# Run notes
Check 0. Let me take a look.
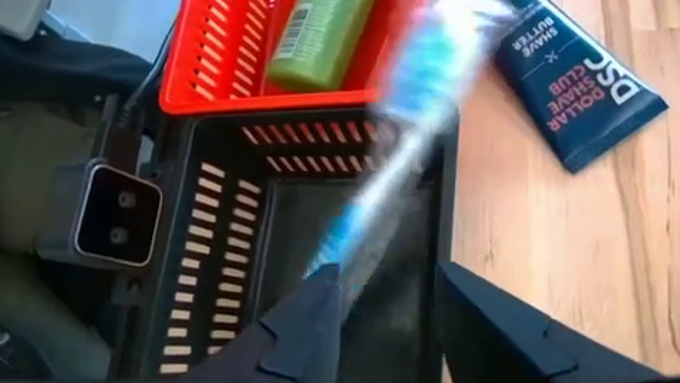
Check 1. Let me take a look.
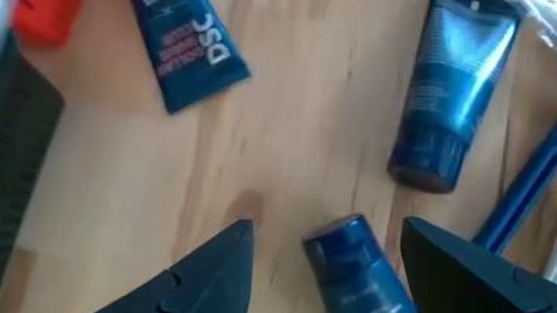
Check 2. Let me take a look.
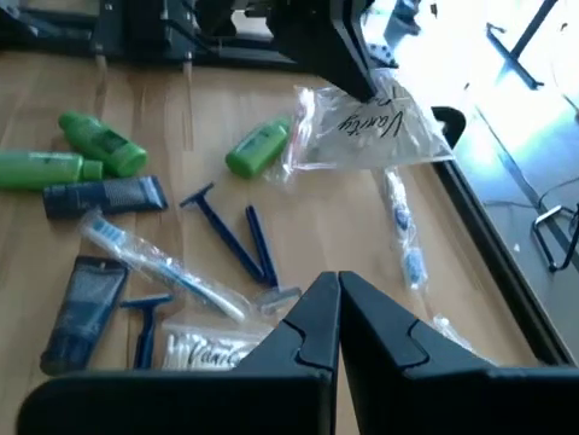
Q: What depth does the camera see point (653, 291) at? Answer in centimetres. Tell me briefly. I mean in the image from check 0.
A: Depth: 16.9 cm.
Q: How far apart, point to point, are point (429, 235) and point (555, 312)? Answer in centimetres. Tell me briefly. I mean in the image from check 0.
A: About 5.8 cm.
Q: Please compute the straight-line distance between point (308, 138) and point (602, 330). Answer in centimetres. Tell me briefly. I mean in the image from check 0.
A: I'd say 13.8 cm.
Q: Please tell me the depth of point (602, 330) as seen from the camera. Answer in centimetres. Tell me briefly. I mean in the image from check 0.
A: About 17.2 cm from the camera.
